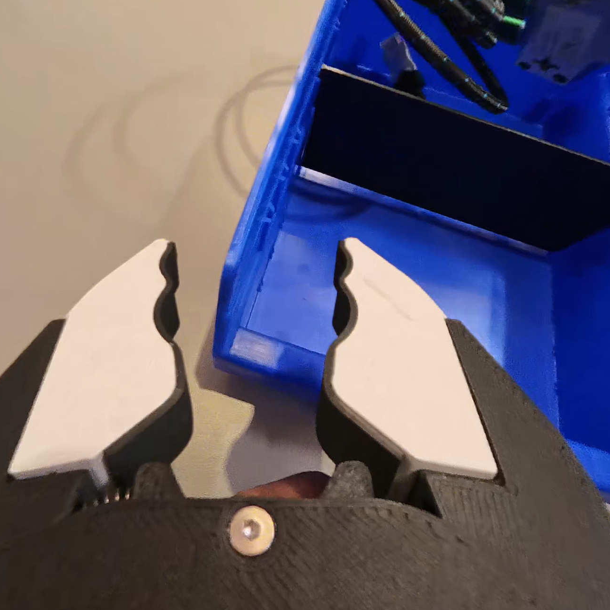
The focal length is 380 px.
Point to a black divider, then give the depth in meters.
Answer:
[469, 167], 0.224 meters

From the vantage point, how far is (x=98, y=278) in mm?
203

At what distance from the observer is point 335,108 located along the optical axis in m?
0.203

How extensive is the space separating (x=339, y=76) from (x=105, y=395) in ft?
0.602

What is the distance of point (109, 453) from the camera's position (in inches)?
2.45

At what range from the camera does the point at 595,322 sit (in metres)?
0.239

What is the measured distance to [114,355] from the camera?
0.256 feet

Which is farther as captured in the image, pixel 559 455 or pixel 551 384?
pixel 551 384

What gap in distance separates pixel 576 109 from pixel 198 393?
339 mm

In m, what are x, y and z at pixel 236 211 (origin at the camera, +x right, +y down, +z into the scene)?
(-0.046, -0.062, 0.240)

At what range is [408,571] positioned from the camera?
0.052 metres

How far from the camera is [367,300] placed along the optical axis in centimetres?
10.0

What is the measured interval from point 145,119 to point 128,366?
23.7 cm

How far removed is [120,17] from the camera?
0.894 feet

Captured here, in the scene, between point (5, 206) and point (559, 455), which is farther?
point (5, 206)

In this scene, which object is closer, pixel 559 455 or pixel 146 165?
pixel 559 455

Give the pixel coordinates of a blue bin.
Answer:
[272,206]

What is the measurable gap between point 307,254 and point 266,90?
0.480 feet

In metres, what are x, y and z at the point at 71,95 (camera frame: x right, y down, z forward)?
(-0.166, -0.148, 0.238)

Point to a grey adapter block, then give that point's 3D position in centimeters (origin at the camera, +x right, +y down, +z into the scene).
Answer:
(582, 4), at (13.0, -14.3, 18.5)
